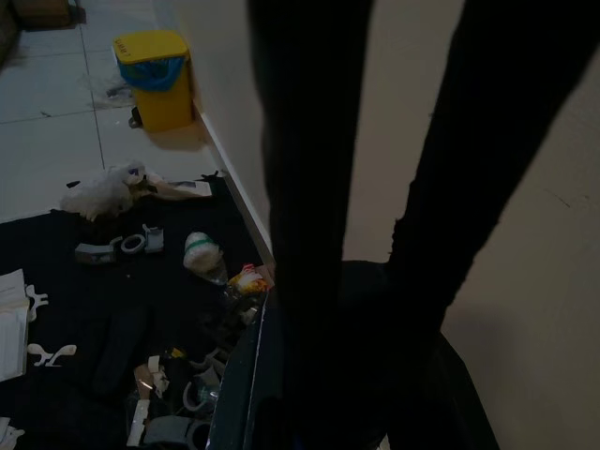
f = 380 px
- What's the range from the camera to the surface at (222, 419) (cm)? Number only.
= 6.4
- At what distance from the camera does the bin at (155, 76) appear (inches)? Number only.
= 28.2
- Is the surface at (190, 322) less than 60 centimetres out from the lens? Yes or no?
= Yes.
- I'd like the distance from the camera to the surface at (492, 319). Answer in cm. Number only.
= 21.1
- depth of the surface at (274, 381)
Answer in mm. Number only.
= 68
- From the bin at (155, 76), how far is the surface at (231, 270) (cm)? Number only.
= 41.9
